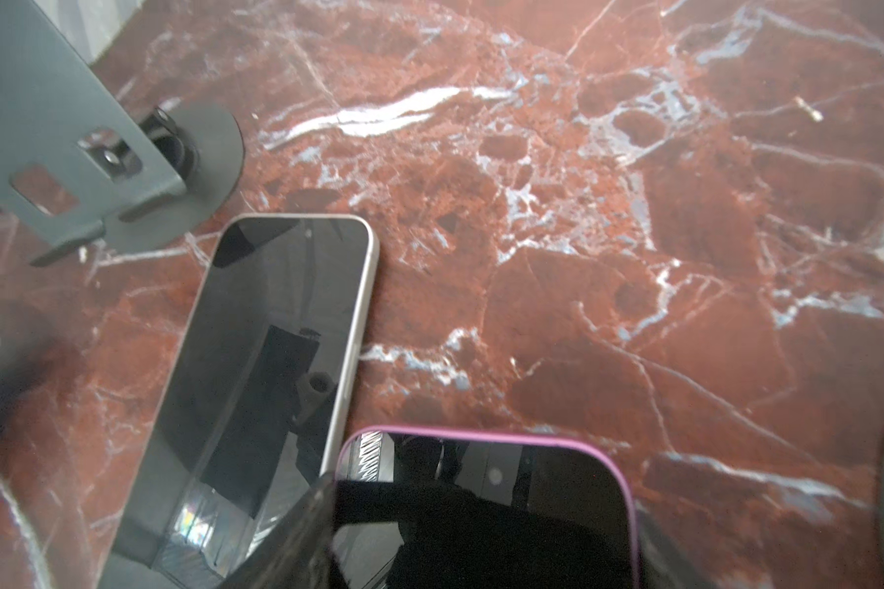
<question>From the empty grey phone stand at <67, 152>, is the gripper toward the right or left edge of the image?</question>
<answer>right</answer>
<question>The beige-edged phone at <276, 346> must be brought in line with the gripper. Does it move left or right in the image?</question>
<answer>right</answer>
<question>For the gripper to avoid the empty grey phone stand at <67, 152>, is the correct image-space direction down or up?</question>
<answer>down</answer>
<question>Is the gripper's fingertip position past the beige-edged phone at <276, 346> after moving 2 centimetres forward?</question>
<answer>No.</answer>
